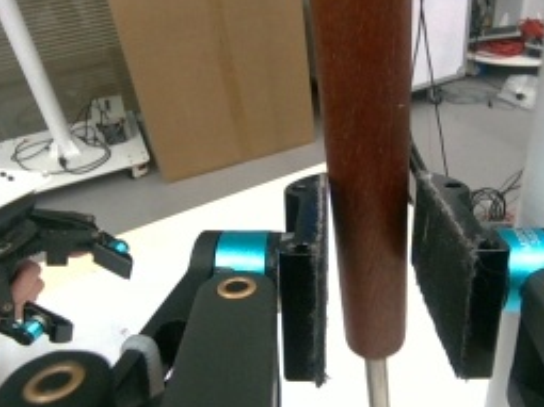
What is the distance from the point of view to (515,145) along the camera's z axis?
6.608 ft

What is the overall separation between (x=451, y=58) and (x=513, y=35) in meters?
0.504

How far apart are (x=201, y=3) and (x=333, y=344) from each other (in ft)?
5.337

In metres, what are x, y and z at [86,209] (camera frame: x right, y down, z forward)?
(-0.766, 0.026, 2.035)

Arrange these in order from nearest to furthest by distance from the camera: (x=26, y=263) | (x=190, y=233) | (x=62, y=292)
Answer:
(x=26, y=263) → (x=62, y=292) → (x=190, y=233)

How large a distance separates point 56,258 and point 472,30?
2.867 meters

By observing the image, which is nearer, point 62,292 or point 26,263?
point 26,263

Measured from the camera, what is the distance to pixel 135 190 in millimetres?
2106

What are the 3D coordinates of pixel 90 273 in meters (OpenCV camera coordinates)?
(-0.242, 0.095, 0.659)

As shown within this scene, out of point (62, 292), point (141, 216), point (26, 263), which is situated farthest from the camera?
point (141, 216)

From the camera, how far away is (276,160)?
2.158 m

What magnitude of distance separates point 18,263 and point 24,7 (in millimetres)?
2168

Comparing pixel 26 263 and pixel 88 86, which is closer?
pixel 26 263

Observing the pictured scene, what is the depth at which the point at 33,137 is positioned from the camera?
8.229 ft

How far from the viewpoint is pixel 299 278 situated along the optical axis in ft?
0.254

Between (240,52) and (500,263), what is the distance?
198.3cm

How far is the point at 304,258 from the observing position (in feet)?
0.252

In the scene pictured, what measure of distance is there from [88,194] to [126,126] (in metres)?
0.404

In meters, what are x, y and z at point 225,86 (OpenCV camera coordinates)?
(-0.193, -0.499, 1.997)

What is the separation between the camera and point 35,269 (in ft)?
1.331

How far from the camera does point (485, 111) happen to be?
91.41 inches

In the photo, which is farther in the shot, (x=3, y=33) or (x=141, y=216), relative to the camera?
(x=3, y=33)

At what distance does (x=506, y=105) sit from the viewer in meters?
2.348
